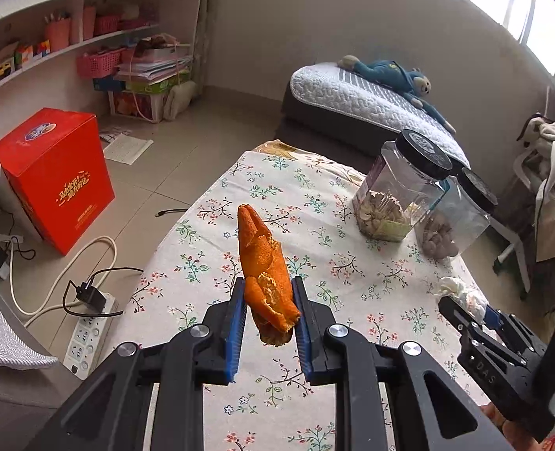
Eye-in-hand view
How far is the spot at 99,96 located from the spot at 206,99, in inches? about 23.4 inches
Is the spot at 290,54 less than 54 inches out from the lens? yes
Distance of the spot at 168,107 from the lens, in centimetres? about 92.2 centimetres
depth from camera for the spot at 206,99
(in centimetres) about 116.2 centimetres
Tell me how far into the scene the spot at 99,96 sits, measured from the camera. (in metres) about 0.842 metres
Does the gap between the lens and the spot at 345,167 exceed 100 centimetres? no
